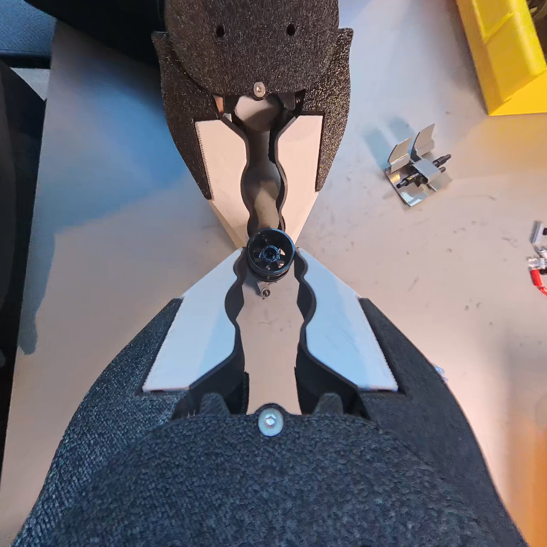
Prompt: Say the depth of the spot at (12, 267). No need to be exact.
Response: 16 centimeters

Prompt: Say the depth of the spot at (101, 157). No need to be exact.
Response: 18 centimeters

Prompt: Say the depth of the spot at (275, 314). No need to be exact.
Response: 19 centimeters

